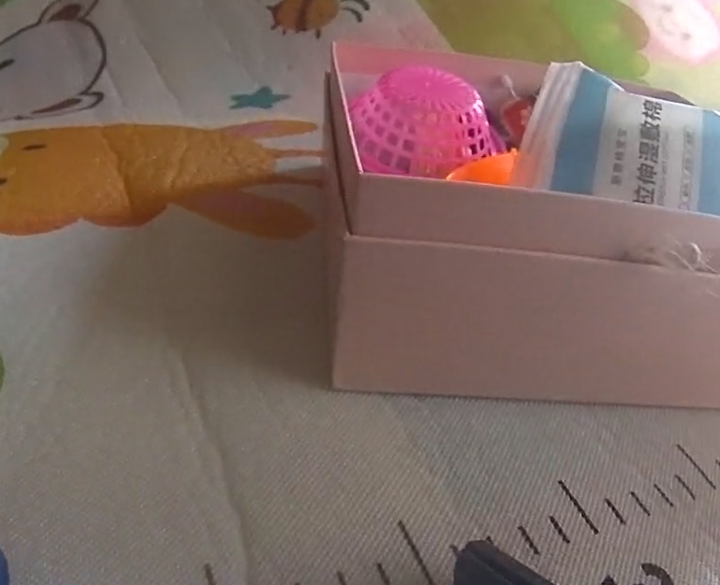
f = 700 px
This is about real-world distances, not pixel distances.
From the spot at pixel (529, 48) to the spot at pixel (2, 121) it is 415 mm.
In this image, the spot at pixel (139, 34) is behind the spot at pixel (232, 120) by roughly 114 mm.
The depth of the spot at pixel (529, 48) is 496 mm.
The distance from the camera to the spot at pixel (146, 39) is 571 mm.
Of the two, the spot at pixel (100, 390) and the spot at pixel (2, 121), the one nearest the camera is the spot at pixel (100, 390).
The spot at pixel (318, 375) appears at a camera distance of 216 mm.
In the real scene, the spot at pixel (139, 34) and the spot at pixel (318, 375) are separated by 476 mm, point to point.
